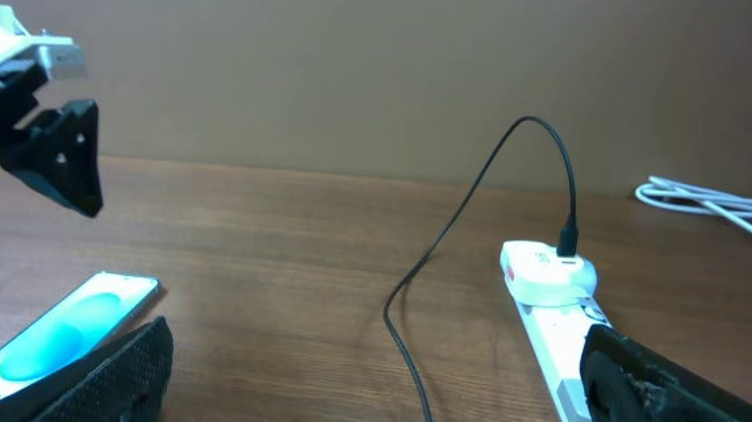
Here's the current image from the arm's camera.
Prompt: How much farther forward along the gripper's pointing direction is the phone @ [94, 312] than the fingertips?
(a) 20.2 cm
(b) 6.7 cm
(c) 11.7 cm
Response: a

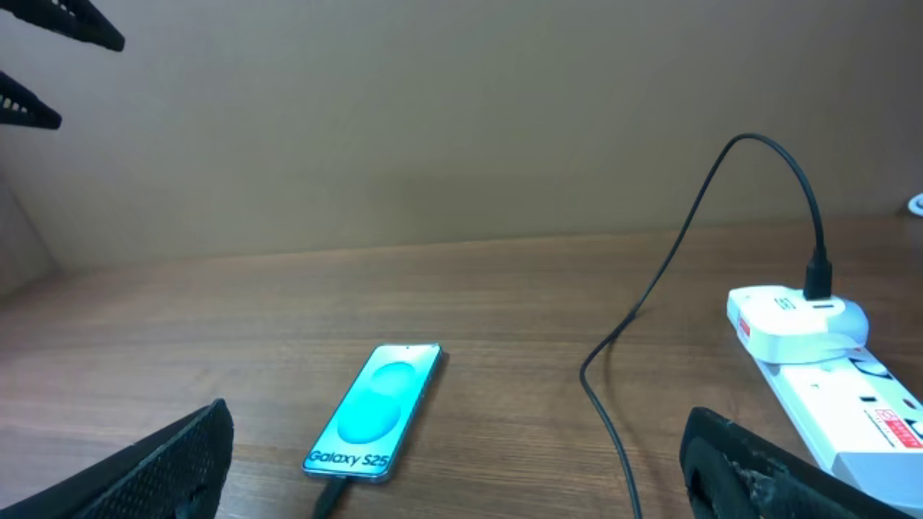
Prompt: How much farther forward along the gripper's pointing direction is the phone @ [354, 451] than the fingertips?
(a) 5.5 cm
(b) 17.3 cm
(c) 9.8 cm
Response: b

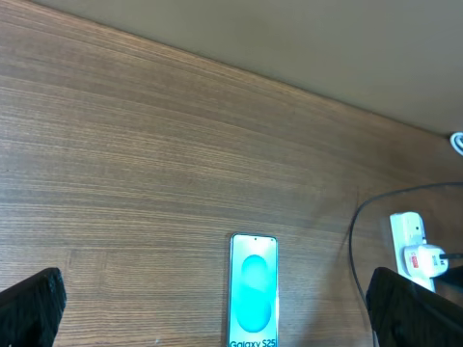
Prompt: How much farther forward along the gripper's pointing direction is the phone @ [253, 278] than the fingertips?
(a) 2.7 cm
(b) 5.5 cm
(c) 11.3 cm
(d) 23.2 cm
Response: d

